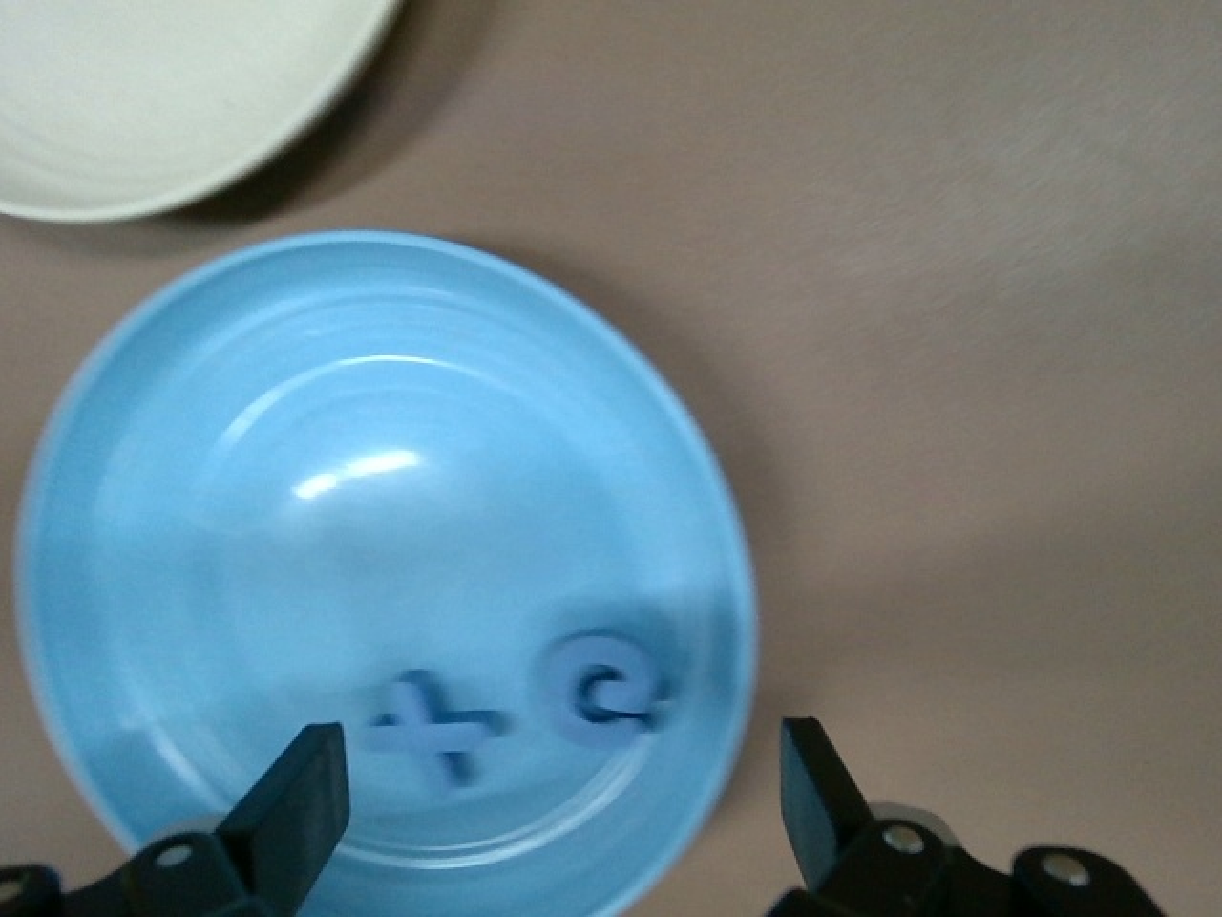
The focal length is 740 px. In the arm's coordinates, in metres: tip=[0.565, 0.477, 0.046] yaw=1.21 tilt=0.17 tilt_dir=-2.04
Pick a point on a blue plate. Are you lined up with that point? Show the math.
Blue plate: at (363, 482)
Going straight down, the gripper lands at: (597, 670)
Offset right in the picture ≈ -0.069 m
Offset up in the picture ≈ 0.050 m
Picture right, in the arm's axes = (cos(yaw), sin(yaw)) = (cos(1.21), sin(1.21)) = (0.353, 0.936)
Picture up, in the arm's axes = (-sin(yaw), cos(yaw)) = (-0.936, 0.353)
Move = offset right × picture right + offset up × picture up = -0.069 × (0.353, 0.936) + 0.050 × (-0.936, 0.353) = (-0.071, -0.047) m
New position = tip + move = (0.565, 0.477) + (-0.071, -0.047) = (0.494, 0.430) m
Length of the move = √((-0.071)² + (-0.047)²) = 0.085 m
Lined up (within 0.02 m)? 0.085 ≥ 0.02, so no
